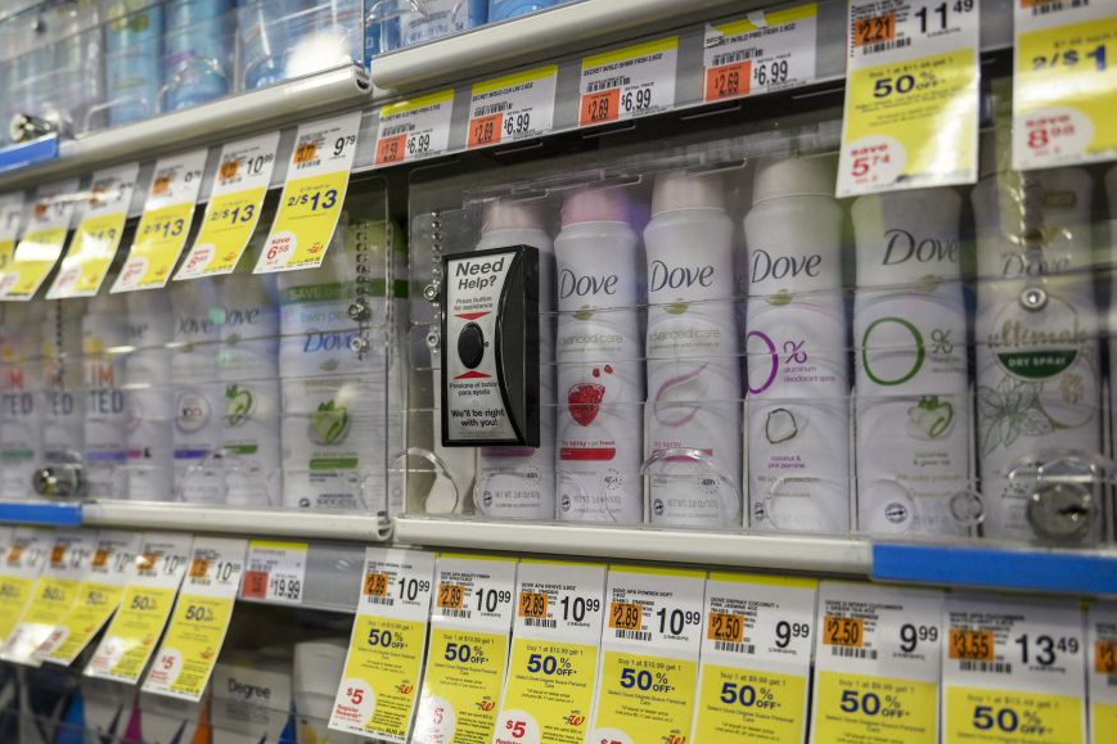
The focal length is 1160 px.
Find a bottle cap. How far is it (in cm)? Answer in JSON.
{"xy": [793, 179], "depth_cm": 55.4}
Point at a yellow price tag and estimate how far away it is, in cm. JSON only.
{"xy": [645, 684], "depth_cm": 55.6}
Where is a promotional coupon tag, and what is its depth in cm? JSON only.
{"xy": [874, 715], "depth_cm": 50.2}
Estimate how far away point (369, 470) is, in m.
0.68
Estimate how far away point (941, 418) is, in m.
0.51
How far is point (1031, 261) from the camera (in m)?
0.50
